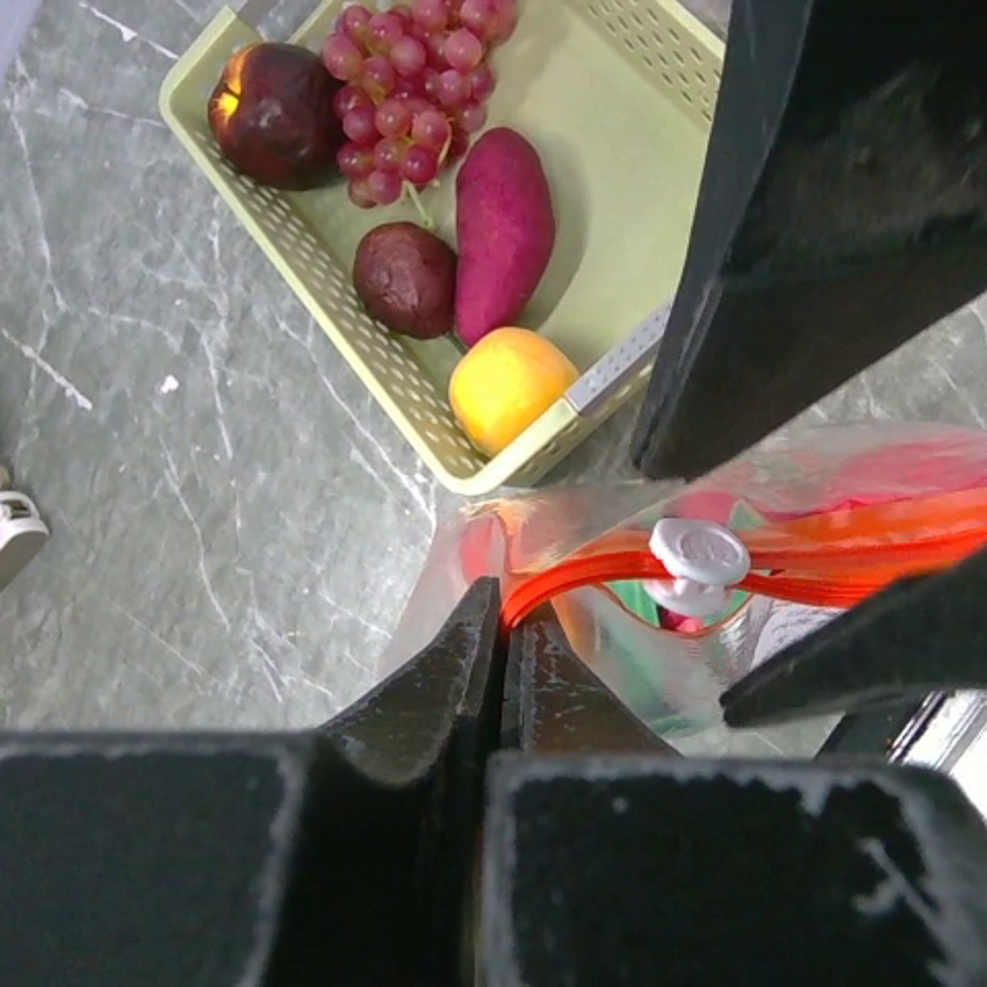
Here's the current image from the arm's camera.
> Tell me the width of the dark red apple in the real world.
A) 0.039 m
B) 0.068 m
B)
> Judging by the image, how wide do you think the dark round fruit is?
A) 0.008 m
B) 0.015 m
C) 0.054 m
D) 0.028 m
C)
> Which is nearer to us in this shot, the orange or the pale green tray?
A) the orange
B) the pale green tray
A)
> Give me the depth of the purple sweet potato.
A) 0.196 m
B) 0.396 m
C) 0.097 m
B)
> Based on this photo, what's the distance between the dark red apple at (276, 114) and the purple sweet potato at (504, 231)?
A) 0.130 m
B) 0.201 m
A)
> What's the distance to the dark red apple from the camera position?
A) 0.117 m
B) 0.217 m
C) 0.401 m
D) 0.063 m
C)
